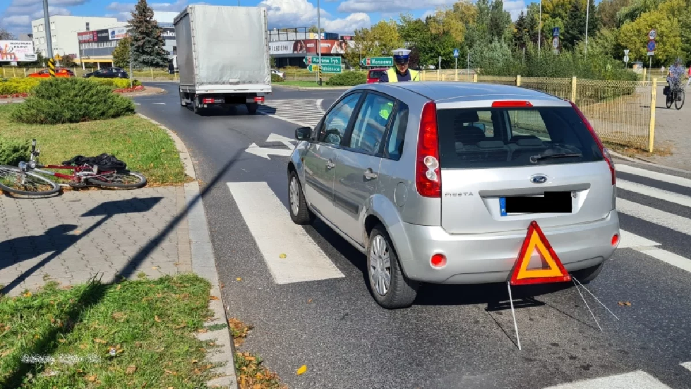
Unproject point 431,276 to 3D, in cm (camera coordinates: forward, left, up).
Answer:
(432, -58, -55)

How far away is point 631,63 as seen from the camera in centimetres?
7056

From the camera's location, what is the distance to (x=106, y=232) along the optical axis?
693 cm

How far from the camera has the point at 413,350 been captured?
4.19m

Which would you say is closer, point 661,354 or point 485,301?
point 661,354

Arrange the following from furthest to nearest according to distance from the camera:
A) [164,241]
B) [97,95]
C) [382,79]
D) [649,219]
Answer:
[97,95], [382,79], [649,219], [164,241]

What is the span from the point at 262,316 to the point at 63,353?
1.41 meters

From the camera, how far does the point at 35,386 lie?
3.49 meters

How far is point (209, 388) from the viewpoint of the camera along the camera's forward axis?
355 centimetres

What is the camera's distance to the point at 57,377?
3.62 meters

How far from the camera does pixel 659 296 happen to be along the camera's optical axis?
512cm

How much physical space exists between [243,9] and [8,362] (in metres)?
20.3

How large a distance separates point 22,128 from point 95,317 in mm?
15295

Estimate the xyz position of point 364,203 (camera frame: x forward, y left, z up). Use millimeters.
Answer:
(5027, -146, -72)

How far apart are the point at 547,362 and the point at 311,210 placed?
11.1 ft

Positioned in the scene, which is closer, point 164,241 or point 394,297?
point 394,297

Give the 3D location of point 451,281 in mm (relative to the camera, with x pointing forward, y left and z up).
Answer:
(4383, -724, -593)

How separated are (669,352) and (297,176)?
424 centimetres

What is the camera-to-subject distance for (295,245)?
21.9 feet

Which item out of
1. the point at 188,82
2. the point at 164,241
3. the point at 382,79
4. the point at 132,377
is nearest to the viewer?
the point at 132,377

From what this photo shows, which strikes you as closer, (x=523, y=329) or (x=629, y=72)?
(x=523, y=329)

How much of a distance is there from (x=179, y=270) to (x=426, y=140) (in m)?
2.62

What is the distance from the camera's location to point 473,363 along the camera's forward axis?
4004 mm
